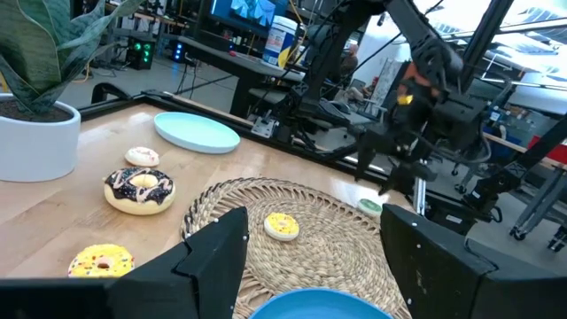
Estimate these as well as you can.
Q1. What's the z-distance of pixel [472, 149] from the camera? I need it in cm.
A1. 44.6

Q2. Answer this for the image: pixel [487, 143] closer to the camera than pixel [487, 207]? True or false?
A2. true

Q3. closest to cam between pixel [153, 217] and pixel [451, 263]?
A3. pixel [451, 263]

